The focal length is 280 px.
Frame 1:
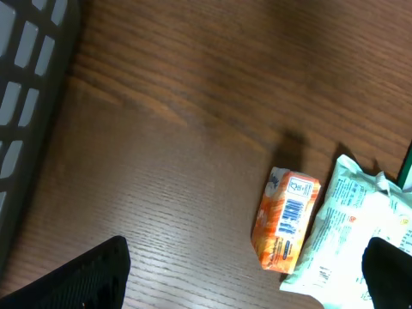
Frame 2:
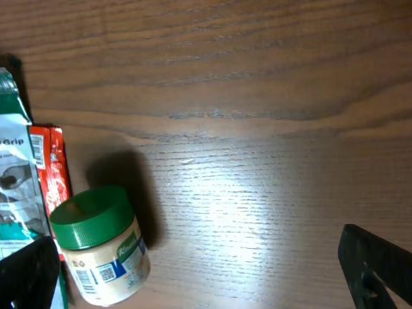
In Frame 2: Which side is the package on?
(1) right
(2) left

(2) left

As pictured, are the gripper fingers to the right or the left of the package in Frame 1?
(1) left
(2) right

(1) left

